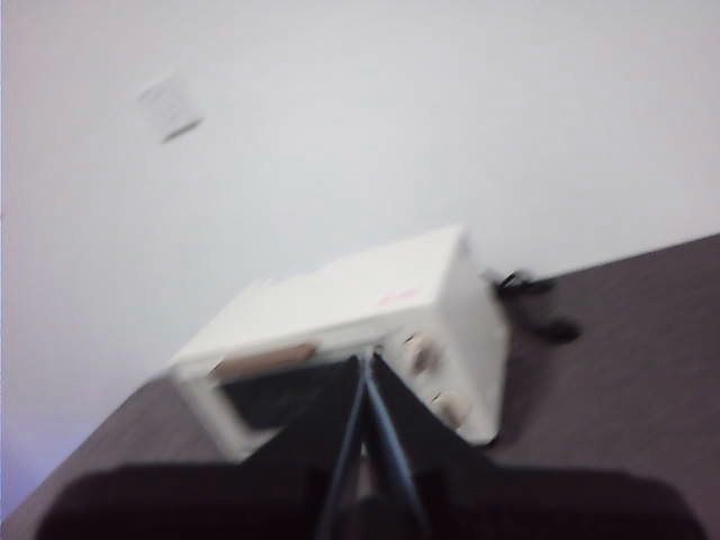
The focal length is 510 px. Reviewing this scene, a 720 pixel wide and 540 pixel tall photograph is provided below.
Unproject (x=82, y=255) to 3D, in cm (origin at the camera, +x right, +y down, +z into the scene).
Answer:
(-61.4, -2.6, 109.4)

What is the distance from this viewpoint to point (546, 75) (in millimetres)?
753

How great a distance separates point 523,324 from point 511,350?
0.07 metres

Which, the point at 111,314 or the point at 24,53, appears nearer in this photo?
the point at 24,53

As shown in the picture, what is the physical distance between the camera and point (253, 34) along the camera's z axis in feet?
2.73

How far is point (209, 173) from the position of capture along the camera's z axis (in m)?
0.95

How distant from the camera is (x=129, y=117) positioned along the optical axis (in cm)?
93.6

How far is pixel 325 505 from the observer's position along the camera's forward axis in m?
0.07

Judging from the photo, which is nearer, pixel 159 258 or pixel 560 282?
pixel 560 282

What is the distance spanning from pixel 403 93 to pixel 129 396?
2.975 ft

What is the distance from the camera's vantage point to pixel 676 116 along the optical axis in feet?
2.41

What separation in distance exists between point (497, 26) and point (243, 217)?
0.55 meters

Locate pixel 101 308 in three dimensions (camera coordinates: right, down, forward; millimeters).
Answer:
(-600, 91, 1145)

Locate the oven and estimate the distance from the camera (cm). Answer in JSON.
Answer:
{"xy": [348, 339], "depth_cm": 52.8}

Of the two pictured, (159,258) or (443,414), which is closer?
(443,414)

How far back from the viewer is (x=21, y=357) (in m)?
1.28

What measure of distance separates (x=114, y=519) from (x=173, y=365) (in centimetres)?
62.7

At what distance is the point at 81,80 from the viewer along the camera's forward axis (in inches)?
36.60
